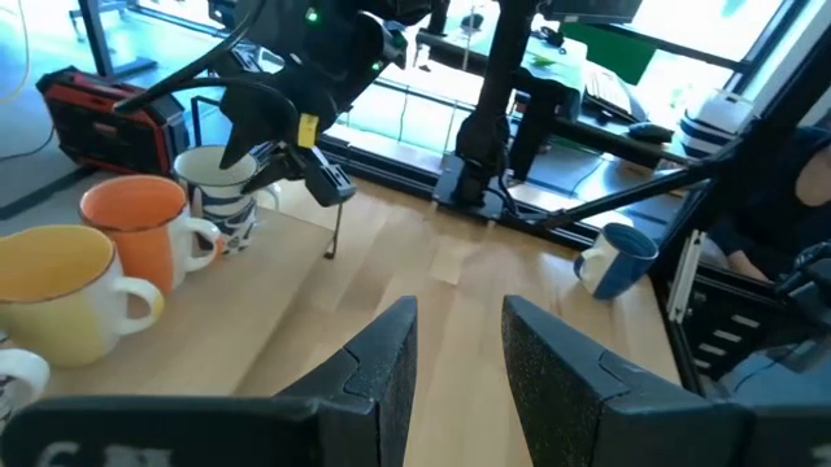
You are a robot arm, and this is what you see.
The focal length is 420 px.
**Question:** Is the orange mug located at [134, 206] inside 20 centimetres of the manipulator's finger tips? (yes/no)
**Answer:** no

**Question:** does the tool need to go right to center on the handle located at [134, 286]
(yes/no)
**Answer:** no

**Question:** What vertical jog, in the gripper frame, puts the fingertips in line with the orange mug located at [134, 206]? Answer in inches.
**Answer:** 2.2 inches down

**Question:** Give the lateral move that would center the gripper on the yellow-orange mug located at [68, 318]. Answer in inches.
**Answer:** 10.9 inches to the left

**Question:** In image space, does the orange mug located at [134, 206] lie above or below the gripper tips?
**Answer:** above

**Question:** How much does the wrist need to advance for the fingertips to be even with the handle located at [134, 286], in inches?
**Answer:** about 8.2 inches

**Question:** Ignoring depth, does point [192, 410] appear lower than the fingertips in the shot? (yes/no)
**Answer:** yes

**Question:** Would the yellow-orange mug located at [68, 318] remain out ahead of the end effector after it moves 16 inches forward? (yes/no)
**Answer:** no

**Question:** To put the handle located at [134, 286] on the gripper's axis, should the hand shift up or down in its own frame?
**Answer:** down

